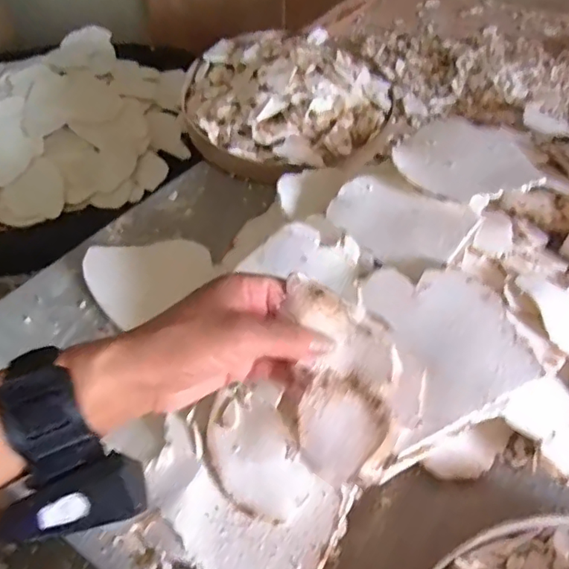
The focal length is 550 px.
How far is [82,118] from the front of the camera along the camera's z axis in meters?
1.118

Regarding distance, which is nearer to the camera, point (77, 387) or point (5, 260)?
point (77, 387)

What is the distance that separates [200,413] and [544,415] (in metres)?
0.283

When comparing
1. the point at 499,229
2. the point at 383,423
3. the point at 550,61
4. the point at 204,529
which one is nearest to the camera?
the point at 383,423

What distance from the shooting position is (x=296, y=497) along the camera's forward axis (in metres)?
0.401

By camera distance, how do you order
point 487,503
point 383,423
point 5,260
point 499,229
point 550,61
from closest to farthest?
point 383,423 → point 487,503 → point 499,229 → point 550,61 → point 5,260

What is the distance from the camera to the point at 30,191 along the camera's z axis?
42.79 inches

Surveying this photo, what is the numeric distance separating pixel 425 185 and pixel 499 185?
74 mm

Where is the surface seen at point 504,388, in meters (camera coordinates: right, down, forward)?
(0.164, 0.077, 0.408)

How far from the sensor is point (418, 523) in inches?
17.35

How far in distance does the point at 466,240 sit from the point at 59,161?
34.25 inches

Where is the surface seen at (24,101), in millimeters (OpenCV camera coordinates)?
(-528, -371, 1113)

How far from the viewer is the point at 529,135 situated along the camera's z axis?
75.6 cm

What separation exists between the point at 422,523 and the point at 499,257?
0.269 meters

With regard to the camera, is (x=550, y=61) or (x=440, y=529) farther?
(x=550, y=61)

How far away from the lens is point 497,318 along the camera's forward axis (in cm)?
45.3

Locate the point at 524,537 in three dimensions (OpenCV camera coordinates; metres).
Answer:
(0.176, 0.185, 0.402)

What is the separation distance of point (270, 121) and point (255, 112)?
2.2 centimetres

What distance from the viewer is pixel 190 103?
0.779m

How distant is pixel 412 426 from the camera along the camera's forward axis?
0.397 m

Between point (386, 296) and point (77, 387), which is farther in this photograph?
point (386, 296)

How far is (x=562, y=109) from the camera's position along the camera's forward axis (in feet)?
2.619

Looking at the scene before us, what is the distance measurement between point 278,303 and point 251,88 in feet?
1.547
